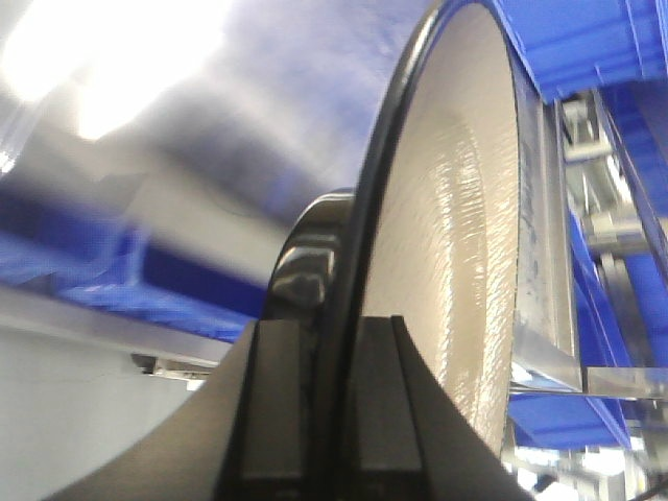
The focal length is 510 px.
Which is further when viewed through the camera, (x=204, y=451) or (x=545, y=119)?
(x=545, y=119)

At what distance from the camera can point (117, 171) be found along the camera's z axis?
23.3cm

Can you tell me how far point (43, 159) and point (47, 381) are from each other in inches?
36.82

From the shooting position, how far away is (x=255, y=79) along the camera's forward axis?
295 millimetres

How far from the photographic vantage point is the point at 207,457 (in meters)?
0.067

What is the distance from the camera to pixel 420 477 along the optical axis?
0.221 feet

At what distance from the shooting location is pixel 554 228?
2.399 ft

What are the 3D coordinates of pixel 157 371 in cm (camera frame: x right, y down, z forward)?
(-36.5, 31.4, 114.2)

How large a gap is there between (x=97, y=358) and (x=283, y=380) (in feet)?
3.690

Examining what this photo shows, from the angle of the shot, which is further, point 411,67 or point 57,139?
point 57,139

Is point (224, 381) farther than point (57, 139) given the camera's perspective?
No

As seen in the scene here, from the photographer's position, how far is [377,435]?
0.075 meters

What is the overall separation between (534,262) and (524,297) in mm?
80

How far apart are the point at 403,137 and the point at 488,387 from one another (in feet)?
0.419

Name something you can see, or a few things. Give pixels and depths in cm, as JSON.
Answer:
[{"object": "disk", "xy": [459, 208], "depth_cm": 21.6}]

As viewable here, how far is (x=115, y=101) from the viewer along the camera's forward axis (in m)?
0.233

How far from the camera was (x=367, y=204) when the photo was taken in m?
0.104

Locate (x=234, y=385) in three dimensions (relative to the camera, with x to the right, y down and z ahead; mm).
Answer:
(-15, 26, 86)
